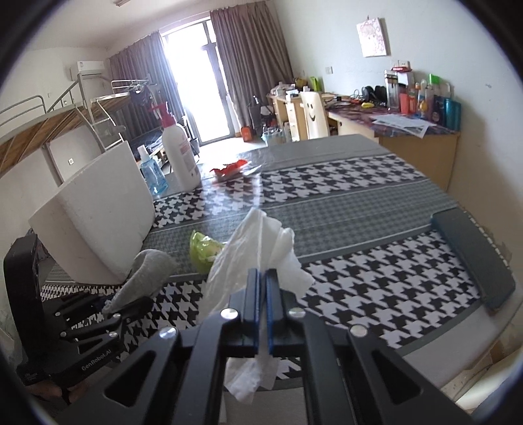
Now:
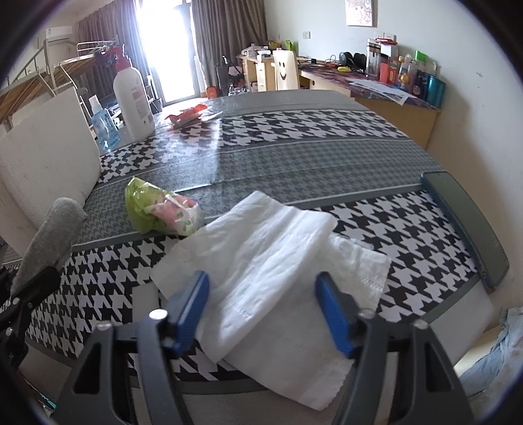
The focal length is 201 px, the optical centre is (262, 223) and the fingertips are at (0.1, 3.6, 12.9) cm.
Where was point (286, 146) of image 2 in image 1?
[316, 202]
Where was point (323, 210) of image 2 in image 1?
[344, 257]
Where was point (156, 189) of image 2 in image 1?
[215, 242]
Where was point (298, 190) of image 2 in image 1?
[325, 242]
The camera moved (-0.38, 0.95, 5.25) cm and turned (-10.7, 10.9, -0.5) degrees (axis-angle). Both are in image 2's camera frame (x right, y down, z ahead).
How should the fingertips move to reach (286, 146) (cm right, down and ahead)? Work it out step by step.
Match in image 1: (316, 202)
Lens distortion: too large to triangulate
Depth by eye ≈ 22.8 cm
Right of the camera ≈ 2.9 cm
Down from the camera ≈ -9.2 cm
From the fingertips = (right, down, depth) - fingertips = (2.9, -9.2, 22.8) - (0.1, 3.6, 12.9) = (2.8, -12.8, 9.9) cm
Between the fingers? no
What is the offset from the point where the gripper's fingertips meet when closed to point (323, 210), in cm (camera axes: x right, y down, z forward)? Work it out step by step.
Match in image 1: (344, 257)
Lens distortion: too large to triangulate
Depth by eye ≈ 16.1 cm
Right of the camera ≈ 5.1 cm
Down from the camera ≈ -1.1 cm
From the fingertips = (right, down, depth) - fingertips = (5.1, -1.1, 16.1) - (0.1, 3.6, 12.9) = (5.0, -4.7, 3.2) cm
Between the fingers? no
